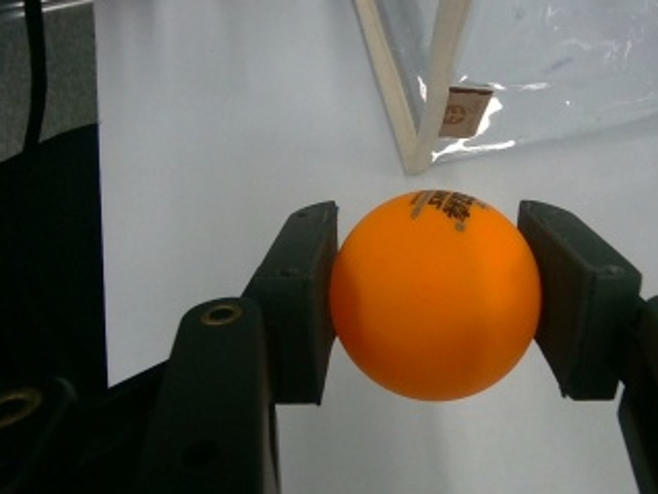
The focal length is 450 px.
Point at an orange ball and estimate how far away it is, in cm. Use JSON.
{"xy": [435, 296], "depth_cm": 8.3}
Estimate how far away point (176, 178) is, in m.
0.233
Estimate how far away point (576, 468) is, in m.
0.191
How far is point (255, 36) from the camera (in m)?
0.248
